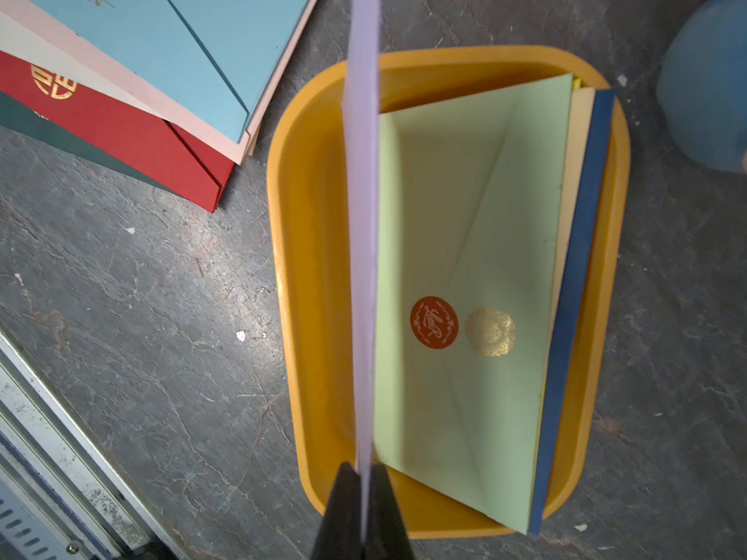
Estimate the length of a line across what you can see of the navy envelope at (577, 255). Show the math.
Real size ≈ 21.3 cm
Edges: (530, 532), (605, 91)
Size in pixels = √((605 - 530)² + (532 - 91)²) = 447 px
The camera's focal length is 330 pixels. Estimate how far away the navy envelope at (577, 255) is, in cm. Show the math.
Depth = focal length × real size / size in pixels = 330 × 21.3 / 447 = 15.7 cm
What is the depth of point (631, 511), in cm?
27.6
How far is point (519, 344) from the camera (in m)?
0.17
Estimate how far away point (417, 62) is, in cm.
13.4
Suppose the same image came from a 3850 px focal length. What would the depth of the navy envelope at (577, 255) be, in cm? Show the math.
Depth = focal length × real size / size in pixels = 3850 × 21.3 / 447 = 183.5 cm
